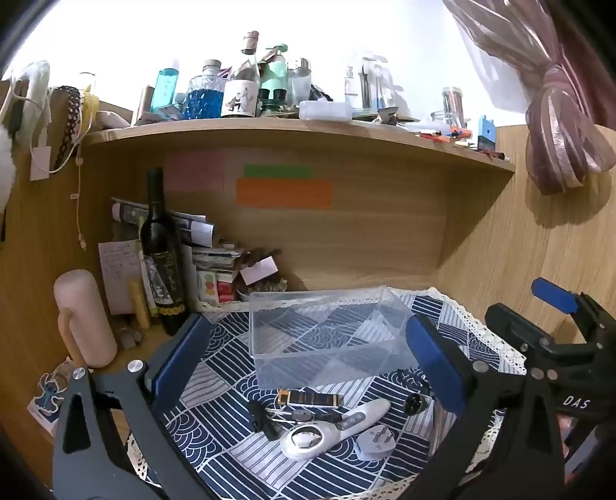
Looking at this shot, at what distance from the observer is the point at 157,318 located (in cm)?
38.2

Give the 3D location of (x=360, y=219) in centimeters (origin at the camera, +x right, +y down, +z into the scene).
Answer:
(11.9, -6.8, 53.3)

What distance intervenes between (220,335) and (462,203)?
1.957ft

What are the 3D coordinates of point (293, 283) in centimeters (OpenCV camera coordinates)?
(-3.5, 8.3, 56.1)

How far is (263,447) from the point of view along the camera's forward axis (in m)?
0.190

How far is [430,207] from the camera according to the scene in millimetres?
538

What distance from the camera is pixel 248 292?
1.517 ft

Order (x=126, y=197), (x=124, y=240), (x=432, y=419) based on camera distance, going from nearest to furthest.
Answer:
(x=432, y=419) < (x=124, y=240) < (x=126, y=197)

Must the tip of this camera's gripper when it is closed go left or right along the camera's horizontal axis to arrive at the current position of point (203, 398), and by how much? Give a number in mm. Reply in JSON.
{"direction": "left", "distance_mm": 137}

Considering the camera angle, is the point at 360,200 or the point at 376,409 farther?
the point at 360,200

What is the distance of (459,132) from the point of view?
30.5cm

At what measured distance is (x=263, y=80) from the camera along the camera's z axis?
0.361m

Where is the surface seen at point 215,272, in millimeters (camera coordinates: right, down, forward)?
(-174, 44, 416)

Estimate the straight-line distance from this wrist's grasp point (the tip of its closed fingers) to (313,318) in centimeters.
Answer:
34.3

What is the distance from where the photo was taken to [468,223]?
46.1 cm

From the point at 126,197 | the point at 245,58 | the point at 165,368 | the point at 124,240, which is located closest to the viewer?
the point at 165,368

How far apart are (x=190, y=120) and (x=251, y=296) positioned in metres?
0.286

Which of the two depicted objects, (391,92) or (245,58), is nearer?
(245,58)

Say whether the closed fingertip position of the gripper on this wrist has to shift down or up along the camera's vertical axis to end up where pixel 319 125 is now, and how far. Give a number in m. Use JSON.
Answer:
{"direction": "up", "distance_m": 0.186}

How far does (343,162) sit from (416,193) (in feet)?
0.652

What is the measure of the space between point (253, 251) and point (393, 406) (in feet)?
1.290

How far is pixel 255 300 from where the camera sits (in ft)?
1.274

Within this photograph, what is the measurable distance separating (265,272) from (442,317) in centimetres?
40.5

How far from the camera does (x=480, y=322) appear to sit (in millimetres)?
399

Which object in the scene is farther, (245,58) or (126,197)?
(126,197)

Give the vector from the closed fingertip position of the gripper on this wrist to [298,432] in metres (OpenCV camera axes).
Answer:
(-0.010, 0.155, 0.060)

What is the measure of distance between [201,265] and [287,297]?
0.546 feet
